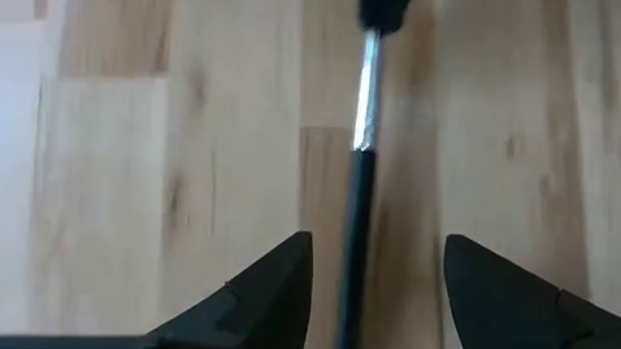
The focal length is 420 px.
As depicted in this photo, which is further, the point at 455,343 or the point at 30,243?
the point at 30,243

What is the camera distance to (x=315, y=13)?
0.460 ft

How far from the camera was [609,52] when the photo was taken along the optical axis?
0.414ft

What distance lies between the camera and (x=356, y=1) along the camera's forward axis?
13.9cm

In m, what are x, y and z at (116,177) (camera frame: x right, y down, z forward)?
(-0.062, 0.001, 0.141)

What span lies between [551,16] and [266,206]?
11.1cm

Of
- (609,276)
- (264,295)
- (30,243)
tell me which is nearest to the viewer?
(264,295)

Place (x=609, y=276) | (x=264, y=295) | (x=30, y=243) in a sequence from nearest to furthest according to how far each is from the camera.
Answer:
(x=264, y=295)
(x=609, y=276)
(x=30, y=243)

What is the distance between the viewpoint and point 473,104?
12.9 centimetres

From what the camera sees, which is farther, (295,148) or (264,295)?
(295,148)

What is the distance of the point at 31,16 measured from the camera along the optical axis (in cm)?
15.2

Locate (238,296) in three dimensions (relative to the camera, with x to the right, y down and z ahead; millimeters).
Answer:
(-12, 20, 70)

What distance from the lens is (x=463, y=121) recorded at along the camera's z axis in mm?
129

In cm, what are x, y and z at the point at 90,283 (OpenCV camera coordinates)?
(-6.8, 3.4, 13.7)

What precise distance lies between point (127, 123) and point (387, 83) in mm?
85

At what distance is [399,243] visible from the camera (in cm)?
12.6

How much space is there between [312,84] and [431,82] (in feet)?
0.13

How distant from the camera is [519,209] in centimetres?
12.3

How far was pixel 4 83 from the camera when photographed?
0.15 metres

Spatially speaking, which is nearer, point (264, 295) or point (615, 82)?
point (264, 295)

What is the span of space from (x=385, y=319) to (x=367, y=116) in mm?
62

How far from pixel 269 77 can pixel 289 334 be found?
3.43 inches
